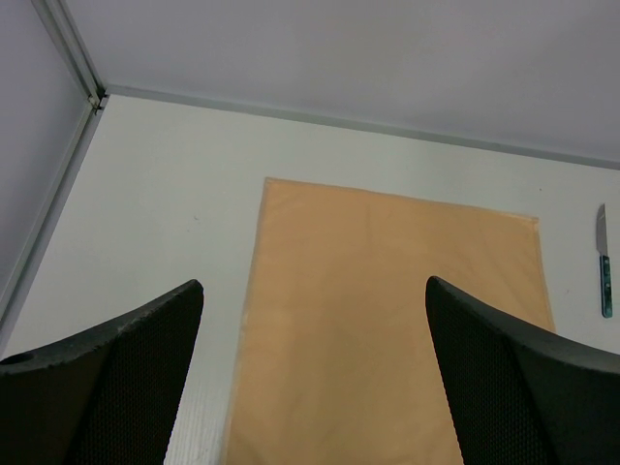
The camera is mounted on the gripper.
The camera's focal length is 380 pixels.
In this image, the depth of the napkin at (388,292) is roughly 58 centimetres.
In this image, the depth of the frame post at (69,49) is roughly 60 centimetres.
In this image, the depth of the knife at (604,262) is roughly 66 centimetres.
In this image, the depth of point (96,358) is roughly 8 centimetres.
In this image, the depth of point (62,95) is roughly 61 centimetres.
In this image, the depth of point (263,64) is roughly 63 centimetres.
